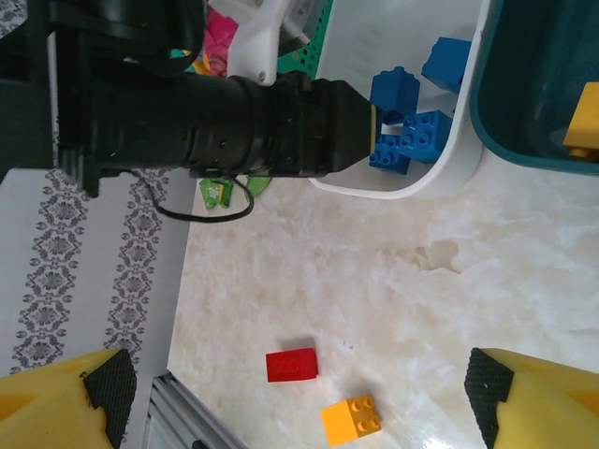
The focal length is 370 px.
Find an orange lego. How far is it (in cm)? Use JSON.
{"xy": [350, 420], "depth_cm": 31.5}
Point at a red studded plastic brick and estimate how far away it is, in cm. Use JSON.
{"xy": [287, 365], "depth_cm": 40.3}
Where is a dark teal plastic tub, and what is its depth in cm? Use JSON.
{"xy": [539, 51], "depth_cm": 25.5}
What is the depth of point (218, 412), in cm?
53.4
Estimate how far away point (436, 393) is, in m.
0.29
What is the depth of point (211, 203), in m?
0.62
